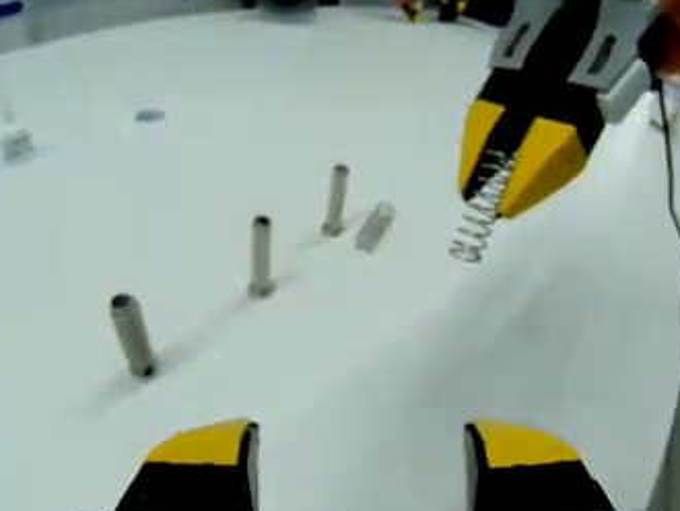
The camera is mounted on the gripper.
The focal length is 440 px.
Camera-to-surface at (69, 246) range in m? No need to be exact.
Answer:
0.29
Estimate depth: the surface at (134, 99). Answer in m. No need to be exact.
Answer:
0.51
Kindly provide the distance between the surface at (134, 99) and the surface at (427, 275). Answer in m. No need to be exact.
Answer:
0.44
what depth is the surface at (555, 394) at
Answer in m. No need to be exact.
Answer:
0.25
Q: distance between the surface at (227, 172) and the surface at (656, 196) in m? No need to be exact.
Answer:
0.57
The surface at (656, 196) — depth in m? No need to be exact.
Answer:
0.51
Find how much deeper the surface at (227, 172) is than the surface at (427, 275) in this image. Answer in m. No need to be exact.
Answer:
0.07
